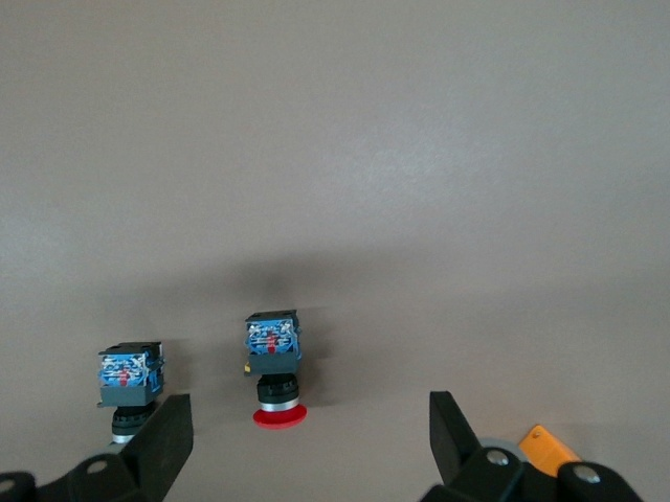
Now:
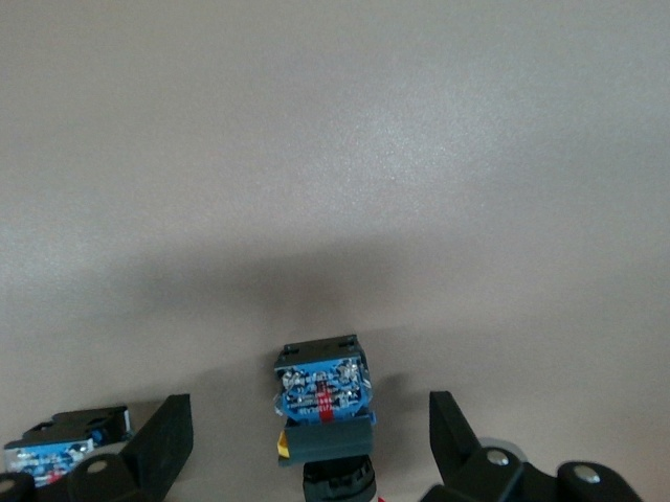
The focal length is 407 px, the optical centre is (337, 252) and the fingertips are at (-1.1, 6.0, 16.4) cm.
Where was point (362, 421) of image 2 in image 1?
[291, 355]
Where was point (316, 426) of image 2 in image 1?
[266, 355]
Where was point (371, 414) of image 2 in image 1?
[298, 352]
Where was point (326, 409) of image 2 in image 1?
[271, 346]
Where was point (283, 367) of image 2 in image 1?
[250, 322]
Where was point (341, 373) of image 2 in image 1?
[281, 328]
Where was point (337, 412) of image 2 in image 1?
[277, 348]
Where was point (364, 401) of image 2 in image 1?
[292, 343]
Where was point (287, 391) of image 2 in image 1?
[251, 335]
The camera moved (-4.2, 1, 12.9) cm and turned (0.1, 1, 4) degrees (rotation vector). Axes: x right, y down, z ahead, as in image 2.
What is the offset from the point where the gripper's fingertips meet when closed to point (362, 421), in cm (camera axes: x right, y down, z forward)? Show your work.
Match in image 1: (291, 355)
Lens distortion: small
Corrected for the turn = (291, 355) rotated by (-0.1, -1, -4) degrees = (291, 359)
Shift in x = 291 - 362 = -71 px
Pixels from centre = 291 - 337 = -46 px
Depth = (focal length * move right - pixels from centre * move ahead) / shift = (407 * (-4.2) - (-46) * 12.9) / (-71) = (-1709.4 - (-593.4)) / (-71) = -1116 / (-71) = 15.7 cm
Right of the camera = (x - centre x) * depth / focal length = (362 - 337) * 15.7 / 407 = 1.0 cm
Down from the camera = (y - centre y) * depth / focal length = (421 - 252) * 15.7 / 407 = 6.5 cm
From the fingertips = (right, down, depth) - fingertips = (1.0, 6.5, 15.7) - (-1.1, 6.0, 16.4) = (2.1, 0.5, -0.7) cm
Between the fingers? maybe
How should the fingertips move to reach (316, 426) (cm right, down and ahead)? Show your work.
Match in image 1: (266, 355)
Lens distortion: small
Corrected for the turn = (266, 355) rotated by (-0.1, -1, -4) degrees = (266, 361)
Shift in y = 361 - 426 = -65 px
Pixels from centre = 361 - 252 = 109 px
Depth = (focal length * move down - pixels from centre * move ahead) / shift = (407 * 1 - 109 * 12.9) / (-65) = (407 - 1406.1) / (-65) = -999.1 / (-65) = 15.4 cm
Right of the camera = (x - centre x) * depth / focal length = (316 - 337) * 15.4 / 407 = -0.8 cm
Down from the camera = (y - centre y) * depth / focal length = (426 - 252) * 15.4 / 407 = 6.6 cm
From the fingertips = (right, down, depth) - fingertips = (-0.8, 6.6, 15.4) - (-1.1, 6.0, 16.4) = (0.3, 0.6, -1.0) cm
Between the fingers? yes
